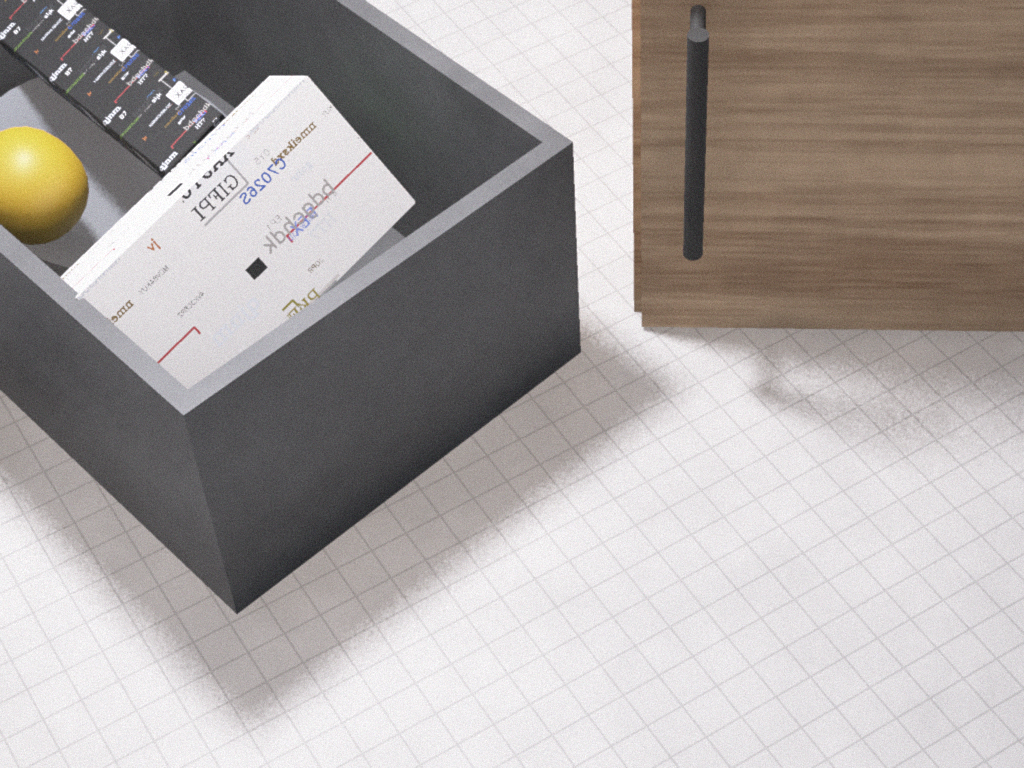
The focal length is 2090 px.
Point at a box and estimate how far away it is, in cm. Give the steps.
Location: (242, 231)
Edge pixels: (133, 341), (353, 130)
Size in the image = sqrt((353 - 133)^2 + (341 - 130)^2) = 305 px
Physical size: about 15.9 cm
Depth = focal length * physical size / size in the image = 2090 * 15.9 / 305 = 109.0 cm
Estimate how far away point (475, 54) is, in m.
1.409
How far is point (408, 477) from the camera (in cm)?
117.4
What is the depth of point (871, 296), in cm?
120.8
